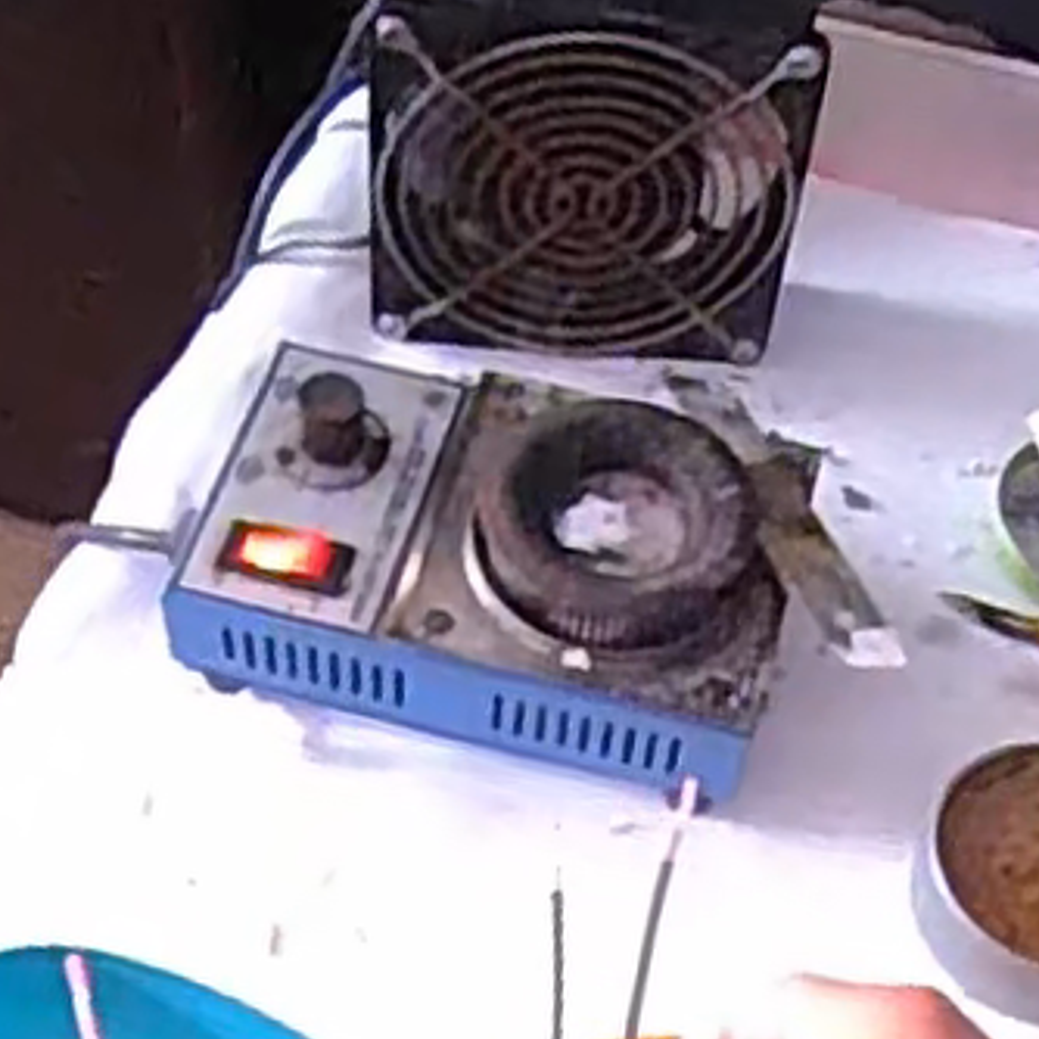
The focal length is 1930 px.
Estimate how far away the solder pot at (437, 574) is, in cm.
50.0
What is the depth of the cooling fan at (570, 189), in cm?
54.2
